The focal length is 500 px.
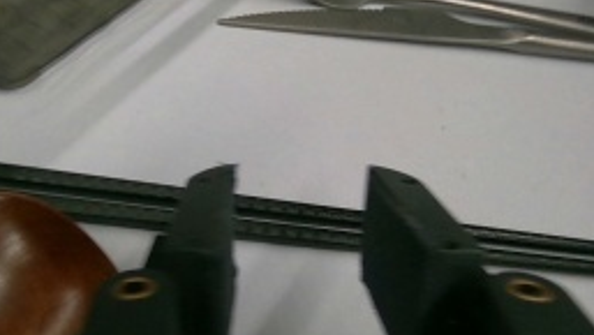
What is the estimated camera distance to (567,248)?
165mm

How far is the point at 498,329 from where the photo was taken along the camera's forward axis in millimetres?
66

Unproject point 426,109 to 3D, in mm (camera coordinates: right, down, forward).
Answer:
(49, -22, 195)

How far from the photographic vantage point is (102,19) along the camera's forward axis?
7.43 inches

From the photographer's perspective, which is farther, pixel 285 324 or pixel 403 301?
pixel 285 324

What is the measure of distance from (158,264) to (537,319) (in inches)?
2.01

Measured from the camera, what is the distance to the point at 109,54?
0.19 meters

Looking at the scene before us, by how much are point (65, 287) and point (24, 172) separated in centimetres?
4.9

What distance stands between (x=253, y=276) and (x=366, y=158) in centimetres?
6.0

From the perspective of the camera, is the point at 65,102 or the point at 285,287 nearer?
the point at 285,287

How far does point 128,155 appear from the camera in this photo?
0.16 meters

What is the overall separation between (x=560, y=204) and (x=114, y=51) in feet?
0.56

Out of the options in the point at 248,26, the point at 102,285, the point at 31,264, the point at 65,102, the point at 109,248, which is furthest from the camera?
the point at 248,26

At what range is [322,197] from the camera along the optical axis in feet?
0.54

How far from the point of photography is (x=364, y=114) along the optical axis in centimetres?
18.9

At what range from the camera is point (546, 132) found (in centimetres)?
19.7

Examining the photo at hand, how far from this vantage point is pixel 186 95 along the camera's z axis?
0.18 metres

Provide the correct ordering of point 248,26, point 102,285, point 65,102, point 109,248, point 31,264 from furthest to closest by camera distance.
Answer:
point 248,26 > point 65,102 > point 109,248 > point 31,264 > point 102,285

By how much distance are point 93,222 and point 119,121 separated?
41 mm

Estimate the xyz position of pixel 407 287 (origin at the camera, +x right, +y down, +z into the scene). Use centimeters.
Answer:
(1.7, 1.9, 8.0)

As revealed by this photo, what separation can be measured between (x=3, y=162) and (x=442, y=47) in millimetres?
175

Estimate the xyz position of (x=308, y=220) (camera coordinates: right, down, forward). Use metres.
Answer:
(0.003, 0.017, 0.157)

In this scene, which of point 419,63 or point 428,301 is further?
point 419,63
